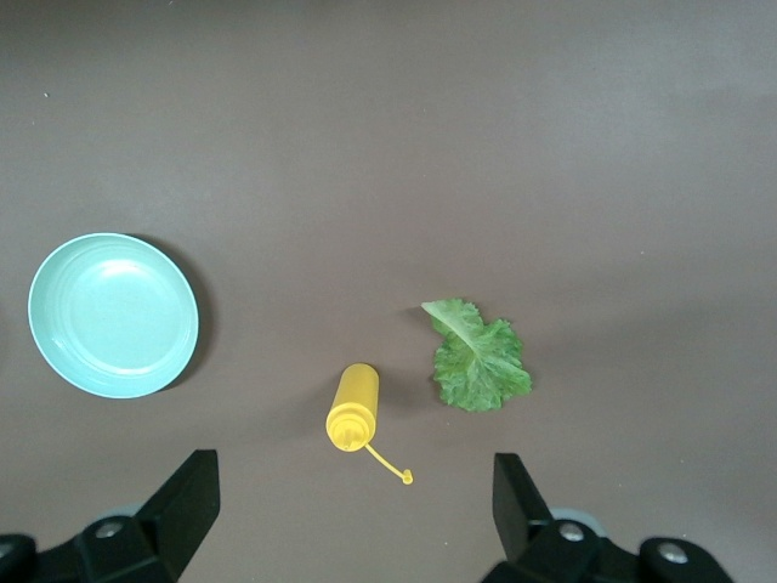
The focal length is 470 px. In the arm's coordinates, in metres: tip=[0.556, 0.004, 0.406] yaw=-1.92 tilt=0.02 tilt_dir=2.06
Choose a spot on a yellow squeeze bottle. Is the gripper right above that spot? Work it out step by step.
Yellow squeeze bottle: at (352, 419)
Where the gripper would land: (383, 299)
Error right in the image ≈ -0.027 m
Error up in the image ≈ -0.093 m
Image right, in the arm's axes = (cos(yaw), sin(yaw)) = (cos(-1.92), sin(-1.92)) = (-0.342, -0.940)
Image up, in the arm's axes = (-sin(yaw), cos(yaw)) = (0.940, -0.342)
Move = error right · image right + error up · image up = -0.027 · (-0.342, -0.940) + (-0.093) · (0.940, -0.342) = (-0.078, 0.057) m
Goal = tip + move = (0.556, 0.004) + (-0.078, 0.057) = (0.478, 0.061) m
Length of the move = √((-0.078)² + 0.057²) = 0.097 m
Lined up (within 0.02 m)? 0.097 ≥ 0.02, so no
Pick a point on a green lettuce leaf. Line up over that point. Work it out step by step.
Green lettuce leaf: at (478, 369)
Where the gripper would land: (383, 299)
Error right in the image ≈ 0.115 m
Error up in the image ≈ -0.084 m
Image right, in the arm's axes = (cos(yaw), sin(yaw)) = (cos(-1.92), sin(-1.92)) = (-0.342, -0.940)
Image up, in the arm's axes = (-sin(yaw), cos(yaw)) = (0.940, -0.342)
Move = error right · image right + error up · image up = 0.115 · (-0.342, -0.940) + (-0.084) · (0.940, -0.342) = (-0.118, -0.079) m
Goal = tip + move = (0.556, 0.004) + (-0.118, -0.079) = (0.438, -0.075) m
Length of the move = √((-0.118)² + (-0.079)²) = 0.142 m
Lined up already (within 0.02 m)? 0.142 ≥ 0.02, so no
